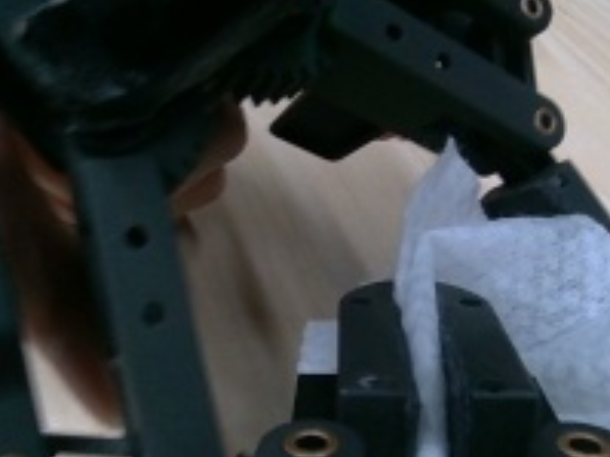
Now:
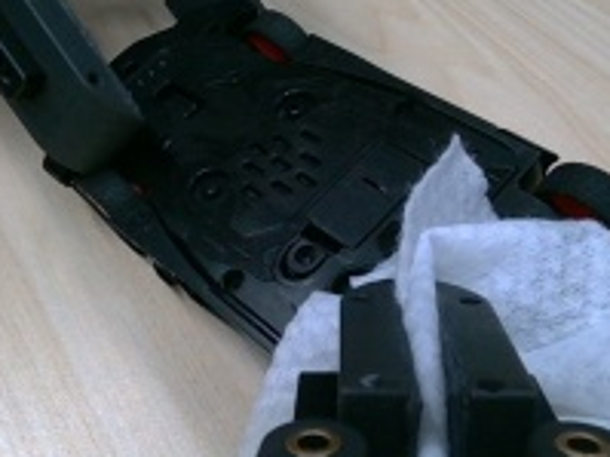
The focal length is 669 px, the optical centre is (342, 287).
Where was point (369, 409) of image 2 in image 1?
on the gripper
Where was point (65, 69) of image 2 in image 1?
moved
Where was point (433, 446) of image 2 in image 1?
moved
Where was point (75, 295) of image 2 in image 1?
out of view
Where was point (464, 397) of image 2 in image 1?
on the gripper
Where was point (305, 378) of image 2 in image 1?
on the gripper
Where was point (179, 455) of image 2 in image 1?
out of view
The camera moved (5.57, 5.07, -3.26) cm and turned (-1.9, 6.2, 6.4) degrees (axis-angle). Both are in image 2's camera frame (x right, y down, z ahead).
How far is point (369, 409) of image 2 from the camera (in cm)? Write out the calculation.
Match in image 1: it moves with the camera, so can't triangulate
Estimated depth: about 7.3 cm
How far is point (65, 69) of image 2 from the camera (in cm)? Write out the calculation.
Match in image 1: it moved, so can't triangulate
Estimated depth: about 13.3 cm
